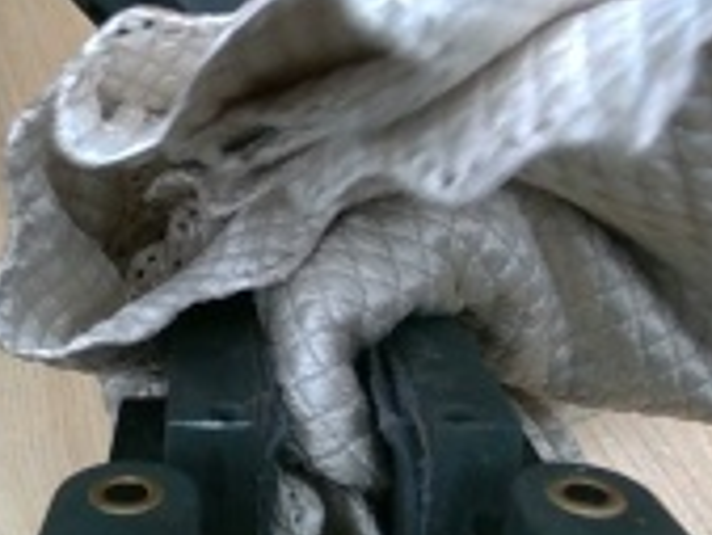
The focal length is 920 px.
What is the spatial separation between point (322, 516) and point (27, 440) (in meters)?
0.136

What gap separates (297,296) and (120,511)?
0.028 meters

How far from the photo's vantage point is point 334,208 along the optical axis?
86mm

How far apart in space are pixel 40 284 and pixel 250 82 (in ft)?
0.098

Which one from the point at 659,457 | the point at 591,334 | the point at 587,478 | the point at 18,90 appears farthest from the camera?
the point at 18,90

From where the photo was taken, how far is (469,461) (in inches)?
2.94

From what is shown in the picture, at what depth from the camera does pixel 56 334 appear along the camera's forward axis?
0.091 metres

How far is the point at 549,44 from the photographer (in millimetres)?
79

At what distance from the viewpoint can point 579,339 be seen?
0.316ft

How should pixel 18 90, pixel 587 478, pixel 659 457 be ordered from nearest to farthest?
pixel 587 478, pixel 659 457, pixel 18 90

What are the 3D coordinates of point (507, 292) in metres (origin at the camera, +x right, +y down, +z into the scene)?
(0.014, 0.002, 0.092)

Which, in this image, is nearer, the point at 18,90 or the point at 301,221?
the point at 301,221

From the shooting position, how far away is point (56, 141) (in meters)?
0.081

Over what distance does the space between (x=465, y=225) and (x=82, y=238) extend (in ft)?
0.120

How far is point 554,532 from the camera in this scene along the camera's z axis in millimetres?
66

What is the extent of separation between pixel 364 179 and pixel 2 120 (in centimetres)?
18.4

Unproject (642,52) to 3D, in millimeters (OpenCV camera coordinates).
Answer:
(22, -17, 76)

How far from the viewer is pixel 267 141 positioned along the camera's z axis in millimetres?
84

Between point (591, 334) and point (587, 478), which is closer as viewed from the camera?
point (587, 478)

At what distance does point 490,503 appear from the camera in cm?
7.5

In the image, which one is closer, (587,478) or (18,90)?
(587,478)

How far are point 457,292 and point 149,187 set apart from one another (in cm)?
3.1

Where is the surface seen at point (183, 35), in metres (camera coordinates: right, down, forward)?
(-0.016, -0.021, 0.081)
